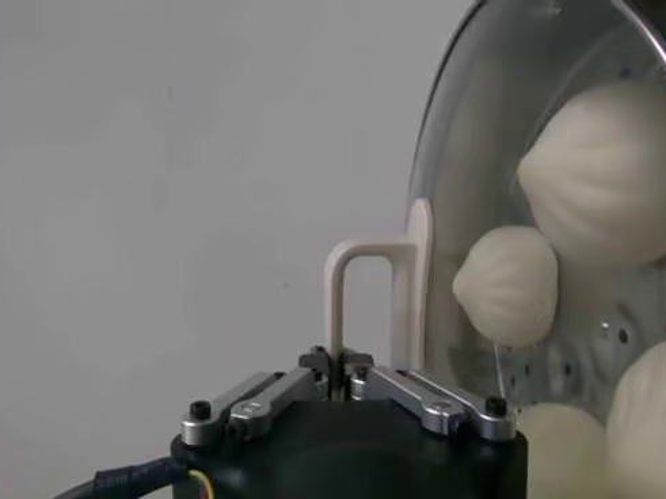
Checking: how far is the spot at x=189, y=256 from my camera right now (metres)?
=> 0.526 metres
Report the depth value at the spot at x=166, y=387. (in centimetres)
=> 55.7 centimetres
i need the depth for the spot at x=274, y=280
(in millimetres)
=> 538 millimetres
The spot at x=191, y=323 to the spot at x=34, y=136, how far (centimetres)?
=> 28.1 centimetres
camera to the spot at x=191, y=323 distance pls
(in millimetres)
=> 543 millimetres
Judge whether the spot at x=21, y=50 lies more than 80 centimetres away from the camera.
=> No
